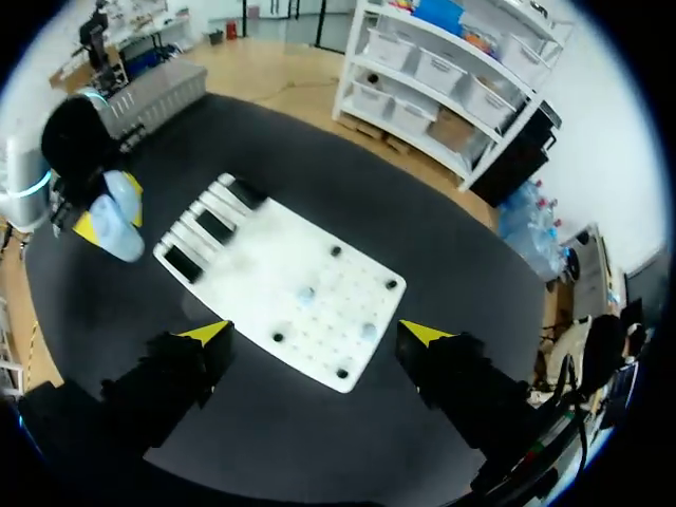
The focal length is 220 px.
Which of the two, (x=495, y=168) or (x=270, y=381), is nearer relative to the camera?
(x=270, y=381)

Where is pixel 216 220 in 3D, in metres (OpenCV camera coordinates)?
(-0.129, -0.031, 0.243)

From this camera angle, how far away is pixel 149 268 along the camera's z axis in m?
0.229

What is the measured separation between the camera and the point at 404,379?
0.227 m

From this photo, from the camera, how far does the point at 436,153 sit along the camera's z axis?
1330mm

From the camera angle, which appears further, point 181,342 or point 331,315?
point 331,315

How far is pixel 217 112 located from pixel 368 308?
1.502ft

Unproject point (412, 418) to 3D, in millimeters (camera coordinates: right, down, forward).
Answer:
(113, 221, 207)

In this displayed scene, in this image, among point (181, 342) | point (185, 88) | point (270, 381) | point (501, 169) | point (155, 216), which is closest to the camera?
point (181, 342)

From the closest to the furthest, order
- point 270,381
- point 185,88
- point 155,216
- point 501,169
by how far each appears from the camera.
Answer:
point 270,381 → point 155,216 → point 185,88 → point 501,169

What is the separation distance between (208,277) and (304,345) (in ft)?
0.445

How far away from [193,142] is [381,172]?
13.32 inches

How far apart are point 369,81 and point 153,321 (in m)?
1.559

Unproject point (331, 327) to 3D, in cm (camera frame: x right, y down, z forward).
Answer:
(0.7, 9.0, 23.7)

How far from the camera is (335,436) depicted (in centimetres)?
19.0

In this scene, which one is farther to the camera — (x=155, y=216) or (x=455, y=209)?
(x=455, y=209)

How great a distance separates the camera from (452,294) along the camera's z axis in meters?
0.281

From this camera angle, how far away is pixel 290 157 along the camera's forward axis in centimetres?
33.1

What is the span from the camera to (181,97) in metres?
0.337

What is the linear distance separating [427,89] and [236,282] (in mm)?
1410

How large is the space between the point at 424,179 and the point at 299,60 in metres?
2.113

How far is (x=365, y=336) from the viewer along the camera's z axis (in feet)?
0.780

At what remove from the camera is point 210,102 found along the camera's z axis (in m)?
0.376
